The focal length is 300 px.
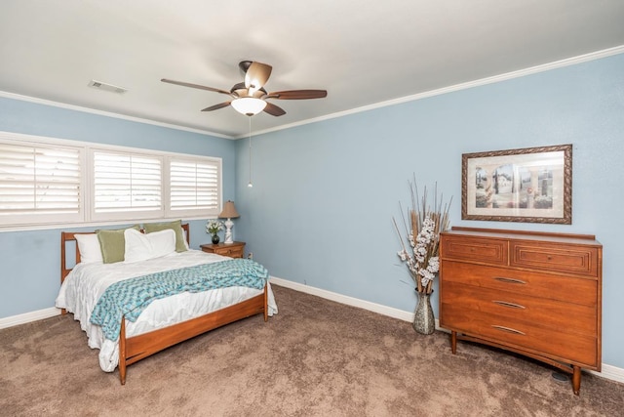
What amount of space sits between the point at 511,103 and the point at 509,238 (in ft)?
4.30

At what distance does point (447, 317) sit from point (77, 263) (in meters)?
4.29

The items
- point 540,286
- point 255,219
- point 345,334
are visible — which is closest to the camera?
point 540,286

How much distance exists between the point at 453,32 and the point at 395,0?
0.62 metres

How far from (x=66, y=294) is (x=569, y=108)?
18.0 ft

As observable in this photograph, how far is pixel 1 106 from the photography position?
3250 millimetres

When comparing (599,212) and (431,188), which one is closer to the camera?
(599,212)

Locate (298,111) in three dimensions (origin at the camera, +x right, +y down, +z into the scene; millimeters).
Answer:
(-174, -1278, 3975)

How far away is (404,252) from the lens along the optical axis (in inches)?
134

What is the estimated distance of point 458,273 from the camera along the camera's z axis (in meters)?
2.67

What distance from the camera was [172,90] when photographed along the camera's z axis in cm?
319

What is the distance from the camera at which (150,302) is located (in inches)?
101

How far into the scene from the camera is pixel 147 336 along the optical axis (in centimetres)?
254

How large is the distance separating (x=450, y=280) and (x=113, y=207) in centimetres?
426

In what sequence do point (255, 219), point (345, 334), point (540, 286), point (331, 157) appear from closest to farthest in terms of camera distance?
point (540, 286)
point (345, 334)
point (331, 157)
point (255, 219)

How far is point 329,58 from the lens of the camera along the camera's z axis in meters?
2.47

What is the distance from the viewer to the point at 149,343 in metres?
2.56

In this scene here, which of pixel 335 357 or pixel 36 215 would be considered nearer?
pixel 335 357

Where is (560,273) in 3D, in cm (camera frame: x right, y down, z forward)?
(184, 48, 223)

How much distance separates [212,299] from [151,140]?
2.78 metres

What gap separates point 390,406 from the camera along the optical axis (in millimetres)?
2062

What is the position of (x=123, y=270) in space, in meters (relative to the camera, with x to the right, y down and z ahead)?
(-2.04, 0.67, 3.25)
